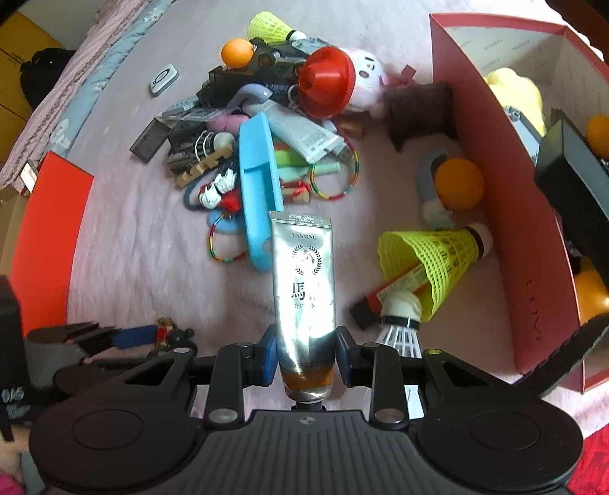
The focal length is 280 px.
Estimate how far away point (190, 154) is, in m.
0.278
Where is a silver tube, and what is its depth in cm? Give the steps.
Location: (305, 282)
Endpoints: (274, 312), (335, 308)
Apparent span = √((335 - 274)² + (312 - 308)²) = 61 px
Actual span ≈ 2.8 cm
Distance from the camera = focal length · actual span / apparent span = 280 · 2.8 / 61 = 12.9 cm
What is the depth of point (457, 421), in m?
0.050
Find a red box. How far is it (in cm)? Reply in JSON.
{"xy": [506, 213], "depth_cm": 14.8}
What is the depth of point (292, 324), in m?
0.127
